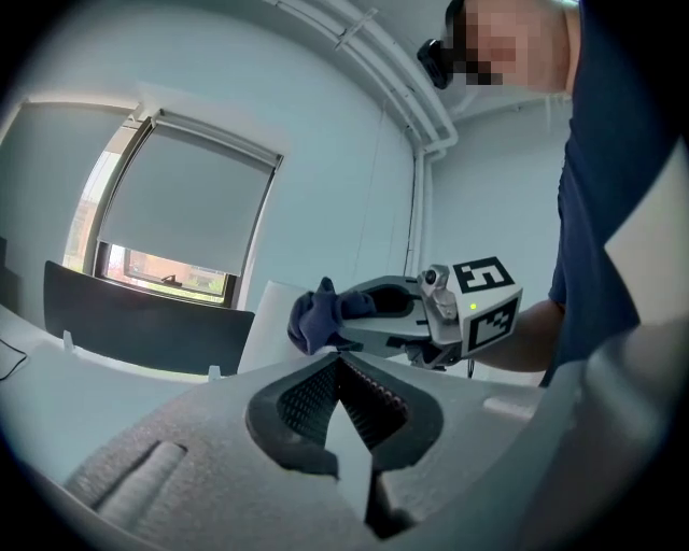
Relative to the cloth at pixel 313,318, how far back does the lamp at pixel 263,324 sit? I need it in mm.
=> ~87 mm
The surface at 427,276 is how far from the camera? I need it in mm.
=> ~176 mm
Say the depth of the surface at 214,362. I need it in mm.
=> ~403 mm
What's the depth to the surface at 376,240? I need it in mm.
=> ~1017 mm
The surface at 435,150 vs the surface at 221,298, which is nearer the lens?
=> the surface at 221,298
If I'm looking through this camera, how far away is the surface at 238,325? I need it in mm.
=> ~459 mm
